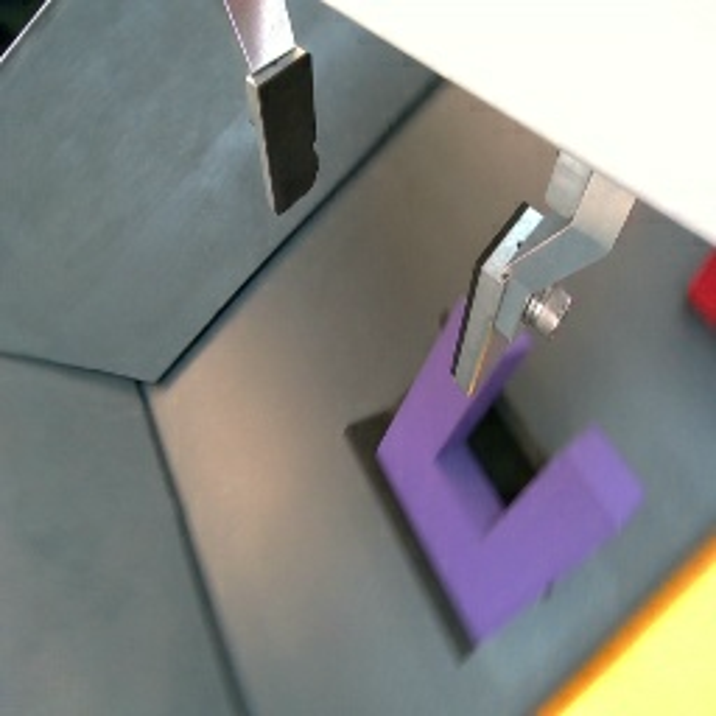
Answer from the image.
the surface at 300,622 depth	30.0 cm
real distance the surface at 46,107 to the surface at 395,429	31.7 cm
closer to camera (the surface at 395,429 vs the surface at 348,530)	The surface at 395,429
